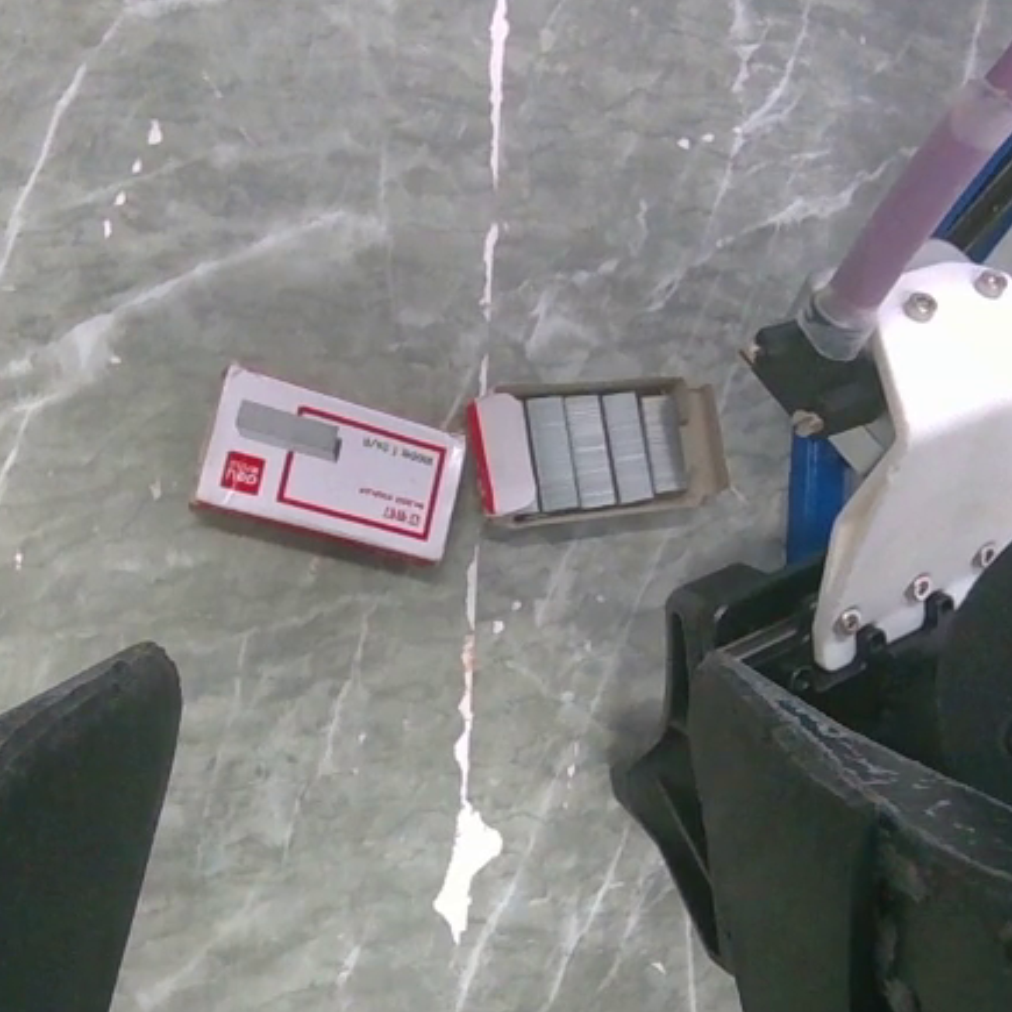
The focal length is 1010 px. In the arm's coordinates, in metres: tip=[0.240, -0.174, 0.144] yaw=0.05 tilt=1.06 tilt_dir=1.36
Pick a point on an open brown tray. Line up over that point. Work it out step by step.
Open brown tray: at (599, 450)
Where the gripper would land: (243, 667)
Gap right in the image ≈ 0.106 m
Gap up in the image ≈ 0.068 m
Image right, in the arm's axes = (cos(yaw), sin(yaw)) = (cos(0.05), sin(0.05)) = (0.999, 0.050)
Image up, in the arm's axes = (-sin(yaw), cos(yaw)) = (-0.050, 0.999)
Move = gap right · image right + gap up · image up = 0.106 · (0.999, 0.050) + 0.068 · (-0.050, 0.999) = (0.102, 0.073) m
Goal = tip + move = (0.240, -0.174) + (0.102, 0.073) = (0.342, -0.101) m
Length of the move = √(0.102² + 0.073²) = 0.125 m
Lined up already (within 0.02 m)? 0.125 ≥ 0.02, so no
